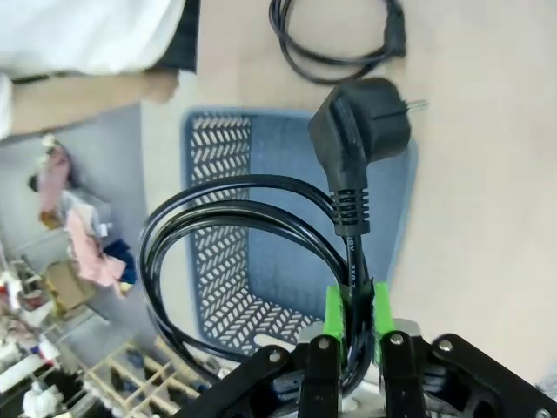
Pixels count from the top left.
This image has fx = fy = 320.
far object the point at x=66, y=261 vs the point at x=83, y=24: The point at x=66, y=261
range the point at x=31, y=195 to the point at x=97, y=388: 210.0 cm
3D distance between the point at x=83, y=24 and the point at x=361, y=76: 35.3 cm
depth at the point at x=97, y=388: 215.4 cm
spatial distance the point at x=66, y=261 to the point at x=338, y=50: 315.6 cm
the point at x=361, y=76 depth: 32.3 cm
